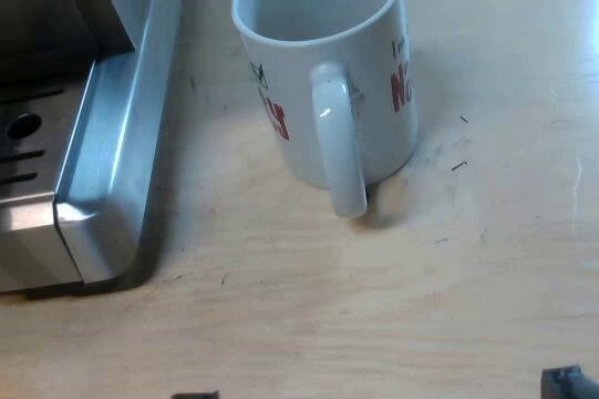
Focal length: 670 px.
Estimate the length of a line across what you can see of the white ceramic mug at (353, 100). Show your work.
Actual size ≈ 7.6 cm
Endpoints: (267, 111), (413, 94)
Apparent size = √((413 − 267)² + (111 − 94)²) = 147 px
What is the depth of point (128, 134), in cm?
35.4
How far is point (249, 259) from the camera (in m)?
0.354
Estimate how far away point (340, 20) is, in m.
0.366
